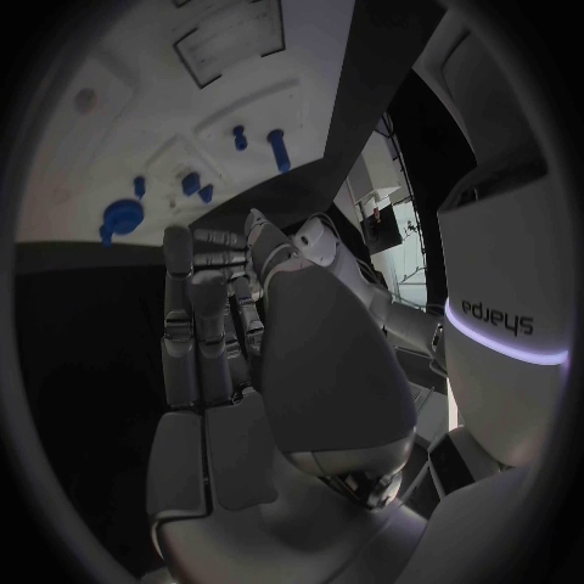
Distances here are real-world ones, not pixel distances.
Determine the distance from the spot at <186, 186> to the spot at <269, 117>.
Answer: 12.1 centimeters.
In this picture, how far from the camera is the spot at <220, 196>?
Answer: 26.0 centimeters.
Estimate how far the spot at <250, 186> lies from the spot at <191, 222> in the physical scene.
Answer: 13.5 centimeters.
